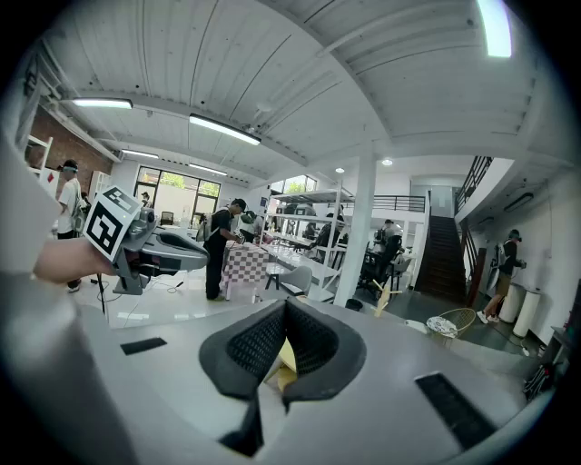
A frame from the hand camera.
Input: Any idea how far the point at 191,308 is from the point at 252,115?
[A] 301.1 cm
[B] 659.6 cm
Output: [A]
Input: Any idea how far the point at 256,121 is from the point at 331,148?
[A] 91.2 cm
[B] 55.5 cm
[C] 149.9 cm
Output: [C]
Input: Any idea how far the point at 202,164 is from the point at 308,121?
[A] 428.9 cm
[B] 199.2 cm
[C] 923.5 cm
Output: [A]
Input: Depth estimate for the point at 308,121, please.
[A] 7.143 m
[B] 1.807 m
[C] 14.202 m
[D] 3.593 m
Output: [B]
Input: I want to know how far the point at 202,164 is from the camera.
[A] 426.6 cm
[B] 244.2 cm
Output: [A]
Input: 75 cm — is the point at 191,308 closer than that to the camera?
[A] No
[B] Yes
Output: [A]
